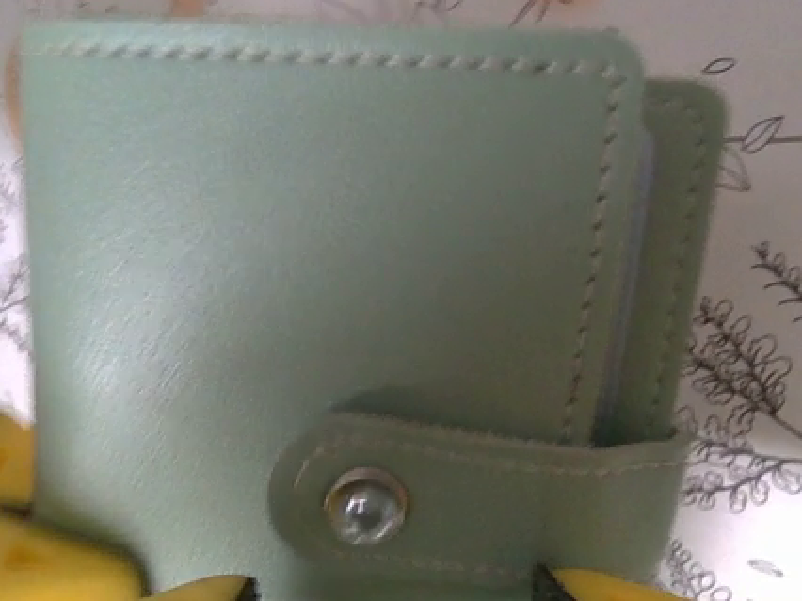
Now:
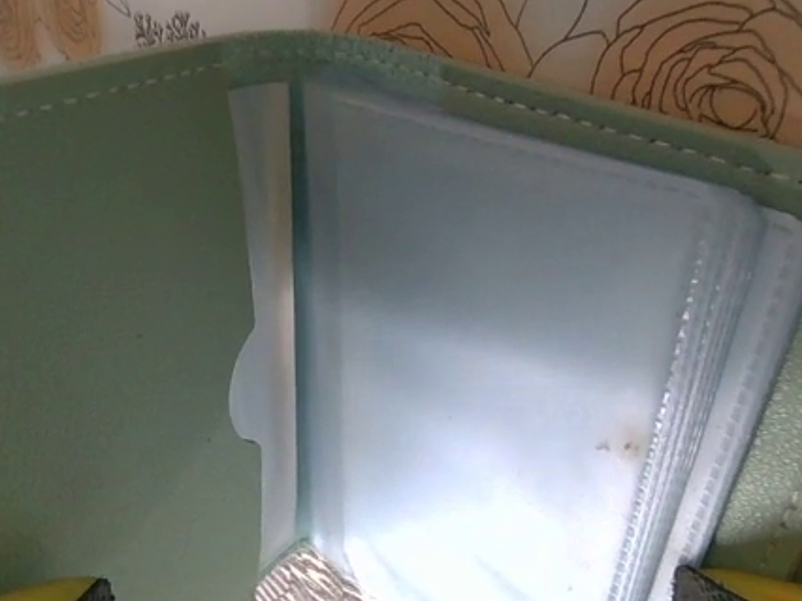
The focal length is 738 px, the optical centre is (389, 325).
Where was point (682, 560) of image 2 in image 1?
moved
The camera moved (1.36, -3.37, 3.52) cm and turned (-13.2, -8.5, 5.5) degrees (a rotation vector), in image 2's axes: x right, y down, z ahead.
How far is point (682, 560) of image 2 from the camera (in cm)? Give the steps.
In image 1: it moved, so can't triangulate
Depth ≈ 9.5 cm
